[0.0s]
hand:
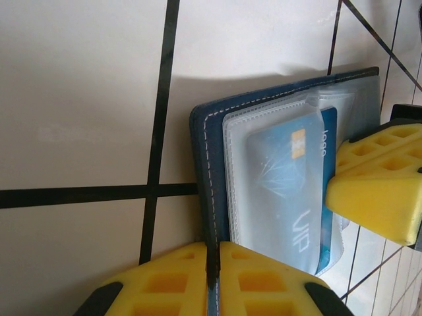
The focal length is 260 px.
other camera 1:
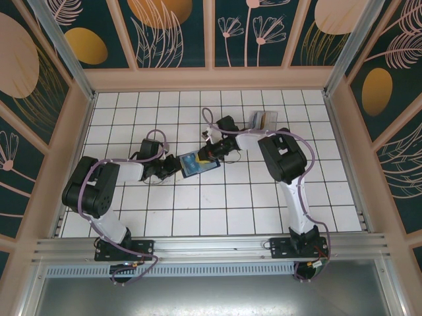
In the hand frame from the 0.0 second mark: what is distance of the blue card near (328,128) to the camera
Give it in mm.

120 millimeters

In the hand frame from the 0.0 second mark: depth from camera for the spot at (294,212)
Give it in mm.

109 millimeters

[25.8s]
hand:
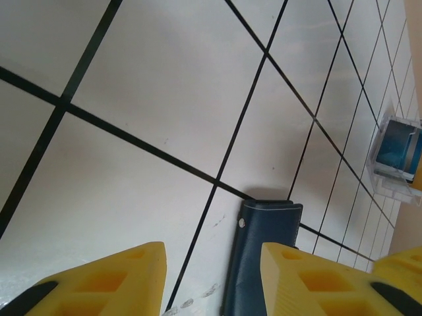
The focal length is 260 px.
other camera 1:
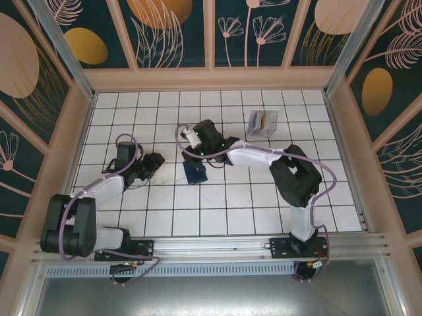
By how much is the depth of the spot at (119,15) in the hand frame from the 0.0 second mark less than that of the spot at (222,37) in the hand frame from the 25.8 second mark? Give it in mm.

91 millimeters

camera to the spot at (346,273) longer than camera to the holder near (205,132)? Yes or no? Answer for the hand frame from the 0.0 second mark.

yes

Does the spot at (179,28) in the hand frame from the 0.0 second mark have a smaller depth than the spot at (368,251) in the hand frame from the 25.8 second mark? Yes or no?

yes

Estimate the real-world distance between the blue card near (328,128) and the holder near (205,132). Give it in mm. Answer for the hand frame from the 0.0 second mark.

72 millimeters

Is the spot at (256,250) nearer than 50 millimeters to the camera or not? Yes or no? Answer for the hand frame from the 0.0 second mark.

no

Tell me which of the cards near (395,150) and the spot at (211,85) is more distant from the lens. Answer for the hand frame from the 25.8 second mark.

the cards near (395,150)

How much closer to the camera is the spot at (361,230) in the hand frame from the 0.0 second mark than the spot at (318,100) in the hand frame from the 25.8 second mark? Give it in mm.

36 millimeters

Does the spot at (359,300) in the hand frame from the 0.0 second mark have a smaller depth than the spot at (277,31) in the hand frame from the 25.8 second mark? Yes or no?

no

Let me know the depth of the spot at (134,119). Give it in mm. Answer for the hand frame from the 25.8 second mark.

123 millimeters

